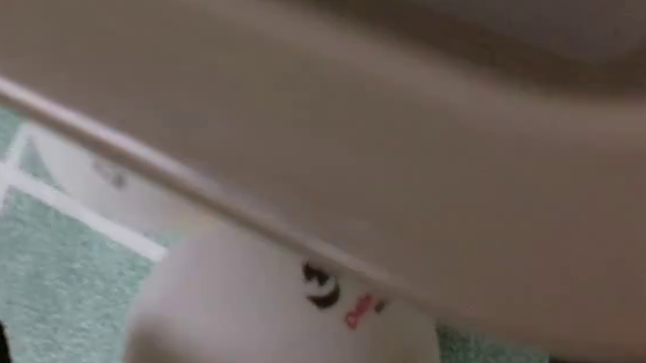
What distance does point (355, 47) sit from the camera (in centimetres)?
6.5

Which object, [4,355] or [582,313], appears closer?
[582,313]

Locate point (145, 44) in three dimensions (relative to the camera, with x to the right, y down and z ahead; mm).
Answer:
(-12, -9, 69)

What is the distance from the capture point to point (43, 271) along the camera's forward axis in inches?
6.61

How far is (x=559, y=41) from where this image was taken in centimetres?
14.9

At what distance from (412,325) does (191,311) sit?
2.6 cm

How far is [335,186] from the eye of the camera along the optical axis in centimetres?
6.4

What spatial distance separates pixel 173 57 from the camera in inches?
2.68

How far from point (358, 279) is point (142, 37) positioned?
0.022 metres

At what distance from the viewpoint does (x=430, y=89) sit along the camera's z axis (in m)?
0.063

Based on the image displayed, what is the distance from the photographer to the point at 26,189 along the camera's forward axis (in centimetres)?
17.1

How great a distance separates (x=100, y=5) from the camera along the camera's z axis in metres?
0.070

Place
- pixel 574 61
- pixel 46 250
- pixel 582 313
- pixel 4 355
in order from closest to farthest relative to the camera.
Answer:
pixel 582 313 < pixel 4 355 < pixel 574 61 < pixel 46 250

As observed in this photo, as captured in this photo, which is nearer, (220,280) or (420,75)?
(420,75)

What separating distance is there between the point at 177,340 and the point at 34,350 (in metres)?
0.053

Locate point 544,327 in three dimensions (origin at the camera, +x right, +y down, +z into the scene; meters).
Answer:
(0.012, 0.008, 0.059)

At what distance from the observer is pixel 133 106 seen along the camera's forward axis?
2.68 inches

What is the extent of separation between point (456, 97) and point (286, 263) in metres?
0.062

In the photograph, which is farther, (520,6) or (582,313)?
(520,6)

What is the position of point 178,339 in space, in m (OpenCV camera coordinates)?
(-0.017, 0.018, 0.123)

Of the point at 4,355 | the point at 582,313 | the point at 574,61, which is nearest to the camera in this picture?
the point at 582,313

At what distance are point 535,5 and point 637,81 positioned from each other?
0.019 metres

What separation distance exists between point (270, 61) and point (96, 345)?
108mm
